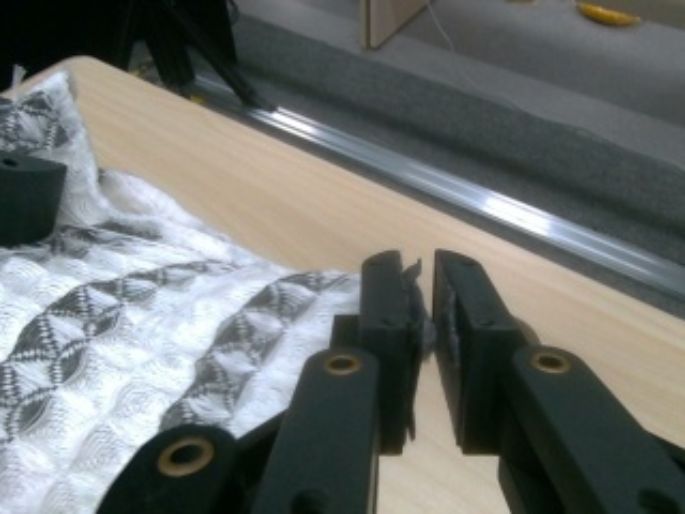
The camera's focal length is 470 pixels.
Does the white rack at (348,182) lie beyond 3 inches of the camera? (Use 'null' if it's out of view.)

null

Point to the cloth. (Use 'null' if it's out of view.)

(82,354)

